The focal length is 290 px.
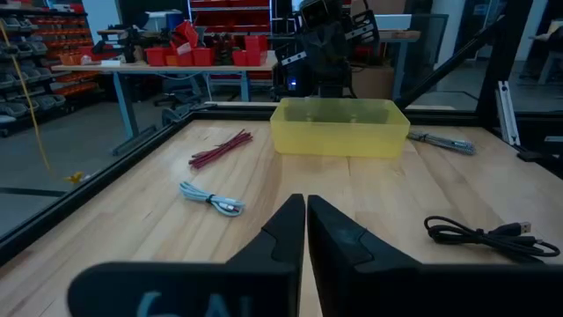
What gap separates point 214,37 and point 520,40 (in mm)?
2067

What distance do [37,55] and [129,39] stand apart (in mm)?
2084

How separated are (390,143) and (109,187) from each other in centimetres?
48.4

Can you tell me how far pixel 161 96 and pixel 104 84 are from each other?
0.971 meters

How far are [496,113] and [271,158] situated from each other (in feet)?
1.764

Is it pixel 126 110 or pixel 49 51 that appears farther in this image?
pixel 49 51

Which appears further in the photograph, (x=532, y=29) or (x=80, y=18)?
(x=532, y=29)

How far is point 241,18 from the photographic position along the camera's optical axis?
394.3cm

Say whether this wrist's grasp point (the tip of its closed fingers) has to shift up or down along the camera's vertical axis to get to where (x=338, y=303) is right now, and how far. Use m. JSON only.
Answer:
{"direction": "down", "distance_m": 0.018}

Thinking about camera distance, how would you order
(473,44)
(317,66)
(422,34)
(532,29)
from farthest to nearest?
(532,29) → (422,34) → (473,44) → (317,66)

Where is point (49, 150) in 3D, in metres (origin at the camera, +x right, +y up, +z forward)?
(-2.319, 0.111, 2.796)

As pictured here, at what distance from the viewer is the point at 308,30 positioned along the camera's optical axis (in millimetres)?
513

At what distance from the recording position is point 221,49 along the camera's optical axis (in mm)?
2240

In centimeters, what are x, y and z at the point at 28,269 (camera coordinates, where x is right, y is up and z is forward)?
(-27.5, -11.6, 30.4)

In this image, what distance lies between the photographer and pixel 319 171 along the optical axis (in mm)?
493

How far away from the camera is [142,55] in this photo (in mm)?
2496

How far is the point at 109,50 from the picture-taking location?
2484mm

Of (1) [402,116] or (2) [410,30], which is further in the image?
(2) [410,30]

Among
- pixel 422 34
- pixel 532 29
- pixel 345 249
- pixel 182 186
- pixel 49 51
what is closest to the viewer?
pixel 345 249

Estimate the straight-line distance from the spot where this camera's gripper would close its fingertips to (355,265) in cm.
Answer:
5.0

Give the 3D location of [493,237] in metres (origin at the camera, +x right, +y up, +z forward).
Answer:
(0.233, -0.084, 0.312)

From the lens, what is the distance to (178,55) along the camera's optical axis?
2.134 metres

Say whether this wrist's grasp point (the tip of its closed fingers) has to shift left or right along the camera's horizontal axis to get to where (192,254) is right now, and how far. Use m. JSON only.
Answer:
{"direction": "left", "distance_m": 0.113}

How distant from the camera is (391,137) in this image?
1.681ft

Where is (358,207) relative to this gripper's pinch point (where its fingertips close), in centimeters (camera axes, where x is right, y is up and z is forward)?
(9.4, -4.5, 28.6)

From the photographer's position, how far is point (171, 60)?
2201mm

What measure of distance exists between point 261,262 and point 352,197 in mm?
376
